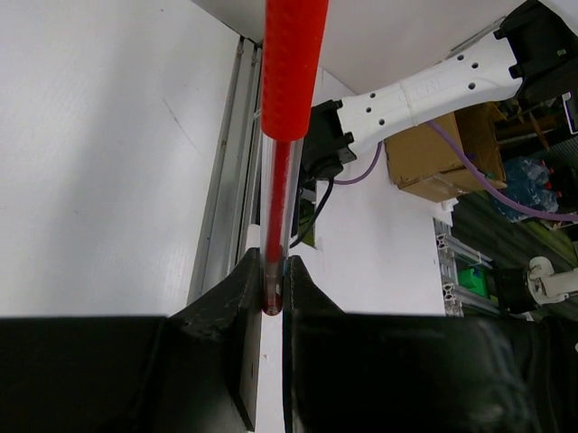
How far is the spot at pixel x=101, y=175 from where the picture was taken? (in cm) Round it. 39
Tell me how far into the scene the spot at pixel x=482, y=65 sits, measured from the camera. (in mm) 372
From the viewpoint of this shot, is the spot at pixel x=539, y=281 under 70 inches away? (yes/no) yes
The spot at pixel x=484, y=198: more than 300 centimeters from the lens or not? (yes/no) yes
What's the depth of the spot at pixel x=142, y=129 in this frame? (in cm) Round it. 44
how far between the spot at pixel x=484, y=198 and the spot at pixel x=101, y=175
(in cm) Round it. 391
